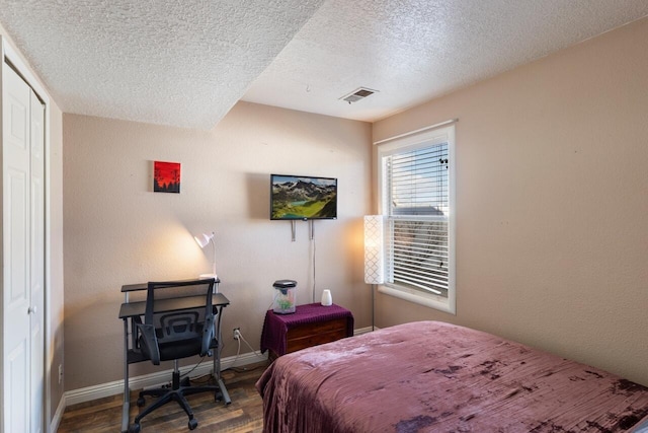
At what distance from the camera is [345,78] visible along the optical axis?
2668mm

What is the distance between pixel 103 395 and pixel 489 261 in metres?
3.30

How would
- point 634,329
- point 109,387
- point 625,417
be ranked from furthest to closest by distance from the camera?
point 109,387, point 634,329, point 625,417

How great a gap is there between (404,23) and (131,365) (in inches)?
129

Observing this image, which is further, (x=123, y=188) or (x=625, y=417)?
(x=123, y=188)

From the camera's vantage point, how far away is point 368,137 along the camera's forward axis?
395 centimetres

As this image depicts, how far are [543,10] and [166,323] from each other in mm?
3064

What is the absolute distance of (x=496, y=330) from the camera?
261 cm

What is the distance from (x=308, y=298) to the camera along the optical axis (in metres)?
3.54

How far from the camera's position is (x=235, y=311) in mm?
3186

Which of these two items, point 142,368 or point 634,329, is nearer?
point 634,329

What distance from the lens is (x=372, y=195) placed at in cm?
396

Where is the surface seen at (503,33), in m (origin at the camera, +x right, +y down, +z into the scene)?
(1.09, -1.10, 2.01)

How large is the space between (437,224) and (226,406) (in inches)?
94.8

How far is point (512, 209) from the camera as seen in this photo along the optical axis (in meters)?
2.50

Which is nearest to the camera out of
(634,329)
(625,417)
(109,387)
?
(625,417)

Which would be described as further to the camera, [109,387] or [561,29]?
[109,387]

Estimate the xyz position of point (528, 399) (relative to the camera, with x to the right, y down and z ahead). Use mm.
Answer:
(952, 850, 1551)

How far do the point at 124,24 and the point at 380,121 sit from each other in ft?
9.33

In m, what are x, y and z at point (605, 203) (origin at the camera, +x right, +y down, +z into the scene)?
(1.70, -0.08, 2.00)

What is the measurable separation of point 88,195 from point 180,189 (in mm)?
681

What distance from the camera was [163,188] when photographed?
2.89 m

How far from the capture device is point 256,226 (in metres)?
3.29
